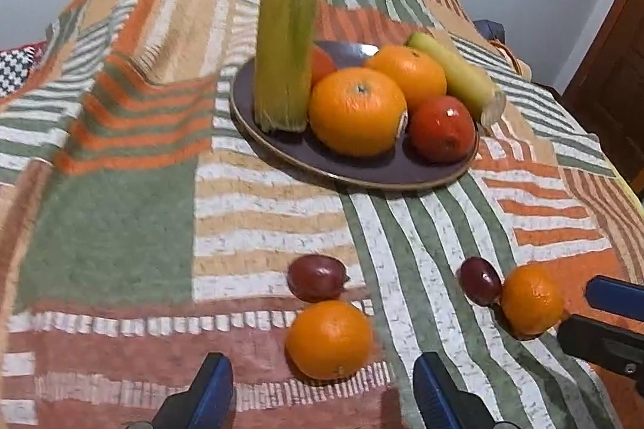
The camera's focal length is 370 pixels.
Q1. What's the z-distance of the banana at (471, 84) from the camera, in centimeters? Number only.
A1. 24.5

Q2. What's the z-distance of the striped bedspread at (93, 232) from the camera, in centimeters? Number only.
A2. 17.3

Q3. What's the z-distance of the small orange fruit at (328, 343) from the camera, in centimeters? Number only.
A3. 13.5

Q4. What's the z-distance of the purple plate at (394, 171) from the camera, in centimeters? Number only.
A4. 23.7

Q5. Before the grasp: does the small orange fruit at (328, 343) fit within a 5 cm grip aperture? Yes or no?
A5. yes

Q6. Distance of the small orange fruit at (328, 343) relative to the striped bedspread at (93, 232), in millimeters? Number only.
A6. 142

